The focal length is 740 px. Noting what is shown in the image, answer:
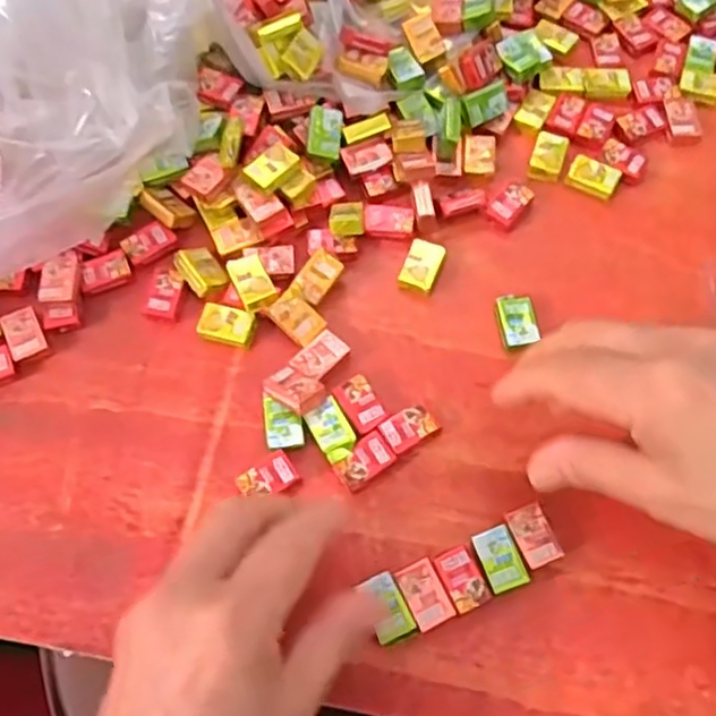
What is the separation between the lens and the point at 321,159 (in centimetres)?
39.3

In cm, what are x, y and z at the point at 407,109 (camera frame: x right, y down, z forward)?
(2.7, -13.4, 40.1)

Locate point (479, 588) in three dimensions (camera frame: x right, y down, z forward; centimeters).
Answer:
(5.1, 9.6, 31.0)

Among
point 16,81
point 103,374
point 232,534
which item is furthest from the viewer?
point 103,374

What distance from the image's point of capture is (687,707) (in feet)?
0.971

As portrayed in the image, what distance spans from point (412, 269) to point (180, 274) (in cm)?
11.5

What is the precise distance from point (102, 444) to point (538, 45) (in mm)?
314

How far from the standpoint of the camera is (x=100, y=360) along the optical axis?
36.0cm

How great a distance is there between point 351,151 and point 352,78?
0.125 ft

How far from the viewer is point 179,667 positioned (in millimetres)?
222

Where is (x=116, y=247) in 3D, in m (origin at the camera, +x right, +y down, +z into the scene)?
(-0.123, -0.056, 0.378)

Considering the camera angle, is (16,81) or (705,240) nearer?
(16,81)

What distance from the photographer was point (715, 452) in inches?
9.37

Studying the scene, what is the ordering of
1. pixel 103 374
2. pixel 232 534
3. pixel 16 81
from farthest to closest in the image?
pixel 103 374
pixel 16 81
pixel 232 534

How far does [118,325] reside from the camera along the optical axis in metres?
0.366

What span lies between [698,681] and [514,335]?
165 mm

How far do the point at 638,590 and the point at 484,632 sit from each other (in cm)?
6.9

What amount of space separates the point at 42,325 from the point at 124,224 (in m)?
0.066

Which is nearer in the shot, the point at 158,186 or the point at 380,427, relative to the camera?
the point at 380,427

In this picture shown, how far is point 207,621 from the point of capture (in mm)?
225

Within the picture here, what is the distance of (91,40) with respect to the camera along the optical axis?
11.82 inches

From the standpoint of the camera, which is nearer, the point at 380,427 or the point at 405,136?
the point at 380,427

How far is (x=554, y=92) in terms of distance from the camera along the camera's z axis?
41.7cm
